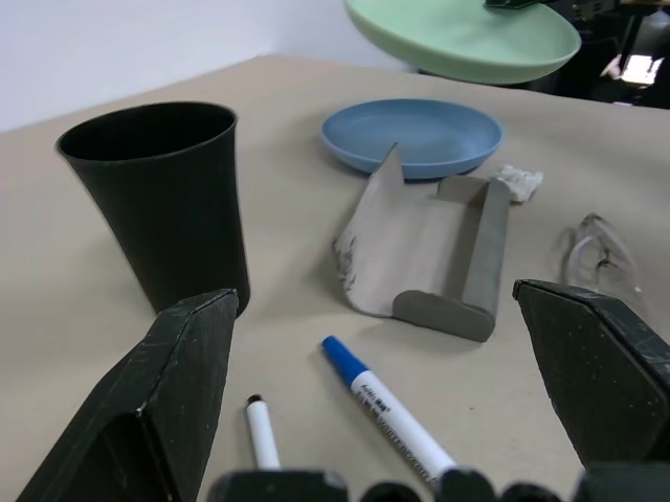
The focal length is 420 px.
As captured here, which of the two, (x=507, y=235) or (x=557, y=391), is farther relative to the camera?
(x=507, y=235)

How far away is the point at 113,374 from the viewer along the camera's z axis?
0.063 metres

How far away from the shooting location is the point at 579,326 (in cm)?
7.7

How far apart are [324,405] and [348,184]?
0.237 metres

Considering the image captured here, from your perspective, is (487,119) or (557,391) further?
(487,119)

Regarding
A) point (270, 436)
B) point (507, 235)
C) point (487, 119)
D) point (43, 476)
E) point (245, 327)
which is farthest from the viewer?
point (487, 119)

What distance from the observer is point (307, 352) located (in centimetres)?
24.5

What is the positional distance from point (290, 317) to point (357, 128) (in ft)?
1.004

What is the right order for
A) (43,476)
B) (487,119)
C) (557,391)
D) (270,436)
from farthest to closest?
(487,119), (270,436), (557,391), (43,476)

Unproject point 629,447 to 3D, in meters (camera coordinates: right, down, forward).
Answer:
(0.046, 0.031, 0.064)

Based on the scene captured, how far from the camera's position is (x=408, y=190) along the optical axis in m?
0.384

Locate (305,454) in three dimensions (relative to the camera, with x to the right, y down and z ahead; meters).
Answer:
(-0.015, 0.098, 0.198)

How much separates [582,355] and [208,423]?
71mm

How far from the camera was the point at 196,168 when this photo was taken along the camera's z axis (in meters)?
0.193

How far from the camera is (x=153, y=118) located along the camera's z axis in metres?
0.242

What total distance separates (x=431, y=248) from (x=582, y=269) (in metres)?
0.108

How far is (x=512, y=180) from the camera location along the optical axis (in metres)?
0.377

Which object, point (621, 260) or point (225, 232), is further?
point (621, 260)

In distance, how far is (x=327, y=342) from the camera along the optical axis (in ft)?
0.792

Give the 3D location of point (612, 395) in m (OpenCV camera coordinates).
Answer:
(0.046, 0.024, 0.068)

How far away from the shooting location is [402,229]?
13.12 inches

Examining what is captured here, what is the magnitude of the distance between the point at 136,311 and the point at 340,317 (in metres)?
0.136
